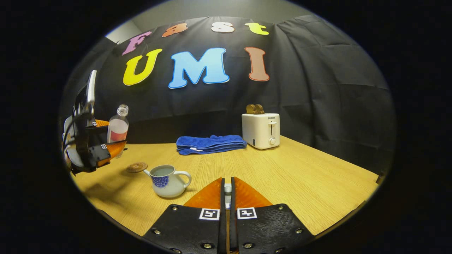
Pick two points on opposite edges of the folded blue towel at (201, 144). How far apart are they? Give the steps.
True span ≈ 33.8 cm
Opposite edges: (176, 146), (247, 143)
Span in the image = √((247 − 176)² + (146 − 143)²) = 71 px
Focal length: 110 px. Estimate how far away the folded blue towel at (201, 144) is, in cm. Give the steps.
Depth = focal length × true span ÷ span in the image = 110 × 33.8 ÷ 71 = 52.4 cm
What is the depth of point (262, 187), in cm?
21.3
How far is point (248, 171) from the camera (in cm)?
29.5
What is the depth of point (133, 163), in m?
0.320
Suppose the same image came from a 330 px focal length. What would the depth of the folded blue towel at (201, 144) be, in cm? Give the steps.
Depth = focal length × true span ÷ span in the image = 330 × 33.8 ÷ 71 = 157.1 cm
